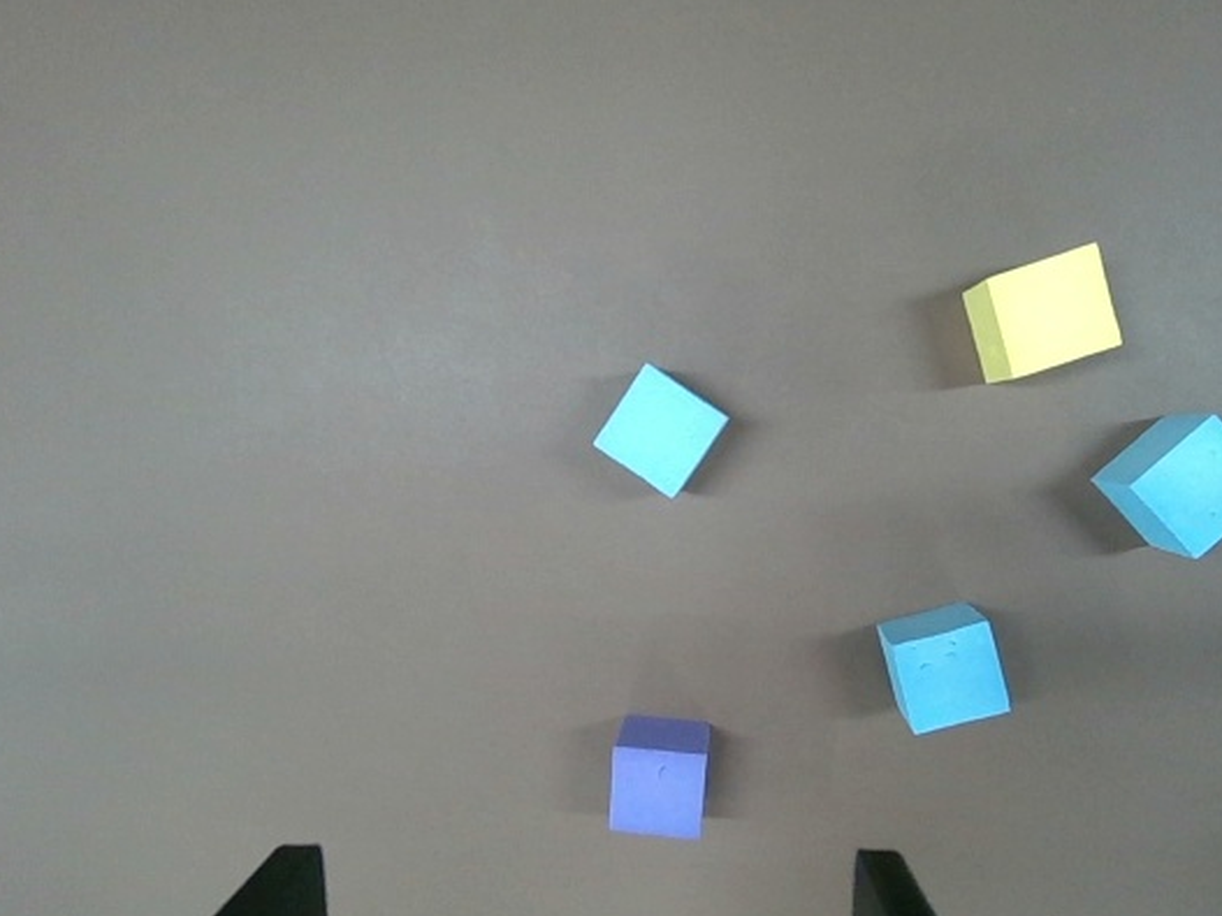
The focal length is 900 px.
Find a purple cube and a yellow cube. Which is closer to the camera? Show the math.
Purple cube: at (662, 754), depth ≈ 58.0 cm
Yellow cube: at (1042, 314), depth ≈ 51.1 cm
Compare the depths: 51.1 < 58.0
Closer: yellow cube
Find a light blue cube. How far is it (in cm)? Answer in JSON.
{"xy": [1186, 481], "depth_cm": 51.7}
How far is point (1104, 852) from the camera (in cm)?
61.8
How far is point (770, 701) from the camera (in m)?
0.63
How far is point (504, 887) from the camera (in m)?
0.67
